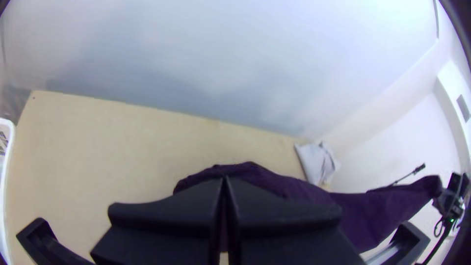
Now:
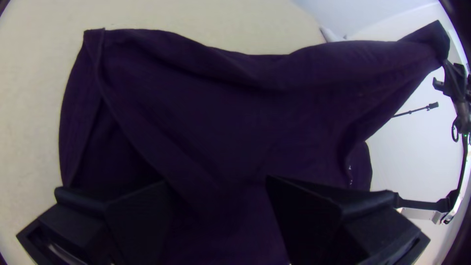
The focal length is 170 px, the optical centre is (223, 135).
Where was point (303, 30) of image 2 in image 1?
[270, 166]
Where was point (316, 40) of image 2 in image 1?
[284, 167]
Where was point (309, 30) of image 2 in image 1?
[278, 160]
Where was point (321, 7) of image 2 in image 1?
[303, 116]
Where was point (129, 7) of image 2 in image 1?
[150, 191]
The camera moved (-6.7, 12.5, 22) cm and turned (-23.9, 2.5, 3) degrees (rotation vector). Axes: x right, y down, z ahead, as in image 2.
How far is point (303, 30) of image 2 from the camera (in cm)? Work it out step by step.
In image 1: (270, 166)
Lens distortion: too large to triangulate
Estimated depth ≈ 32.9 cm
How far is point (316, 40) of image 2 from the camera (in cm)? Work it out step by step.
In image 1: (284, 167)
Lens distortion: too large to triangulate
Estimated depth ≈ 36.9 cm
